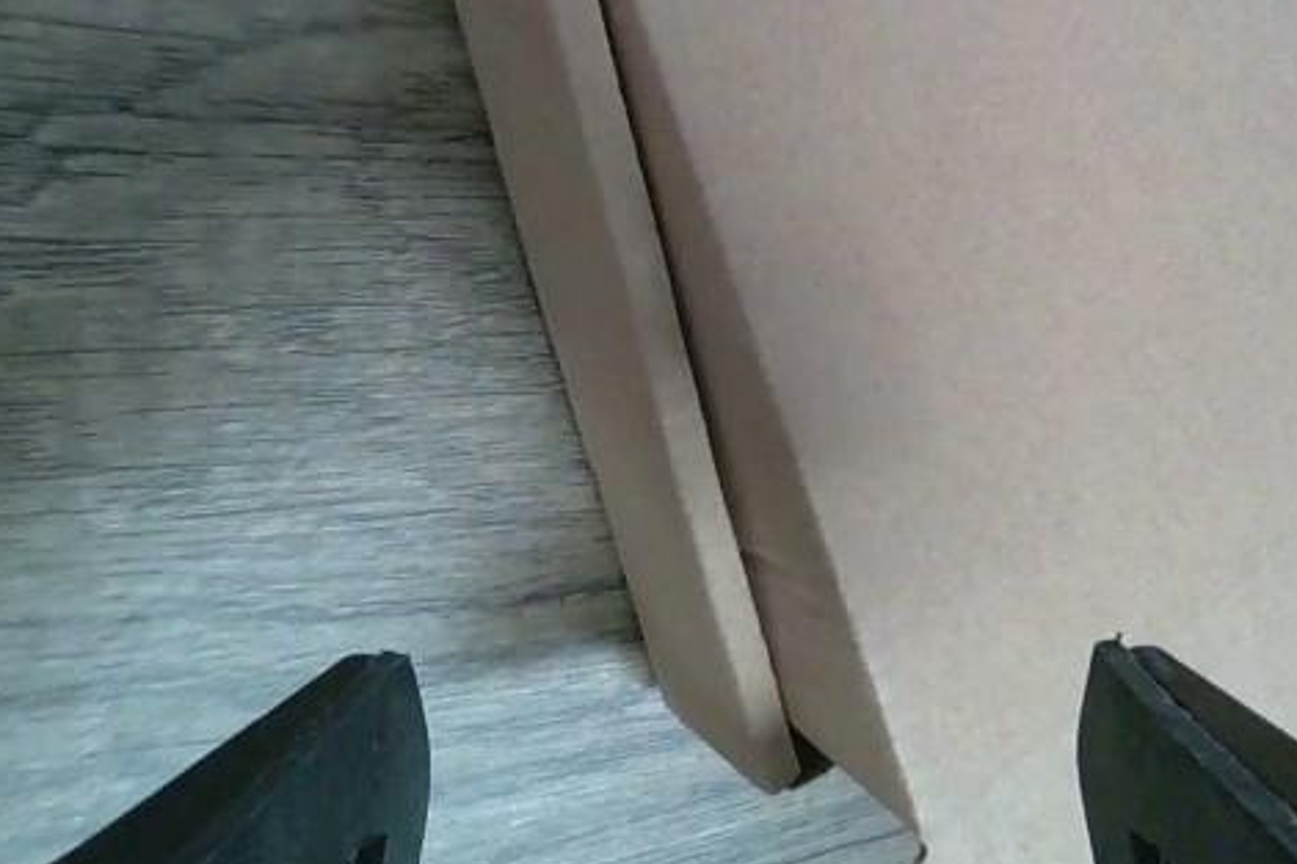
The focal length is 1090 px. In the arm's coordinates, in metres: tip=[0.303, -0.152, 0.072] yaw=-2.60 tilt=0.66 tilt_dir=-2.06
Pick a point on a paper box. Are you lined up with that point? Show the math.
Paper box: pixel (992, 59)
Going straight down, the gripper lands at: (487, 526)
Error right in the image ≈ 0.051 m
Error up in the image ≈ 0.062 m
Image right, in the arm's axes = (cos(yaw), sin(yaw)) = (cos(-2.60), sin(-2.60)) = (-0.857, -0.516)
Image up, in the arm's axes = (-sin(yaw), cos(yaw)) = (0.516, -0.857)
Move = error right × image right + error up × image up = 0.051 × (-0.857, -0.516) + 0.062 × (0.516, -0.857) = (-0.012, -0.079) m
Target = tip + move = (0.303, -0.152) + (-0.012, -0.079) = (0.291, -0.231) m
Length of the move = √((-0.012)² + (-0.079)²) = 0.080 m
Lined up (within 0.02 m)? 0.080 ≥ 0.02, so no
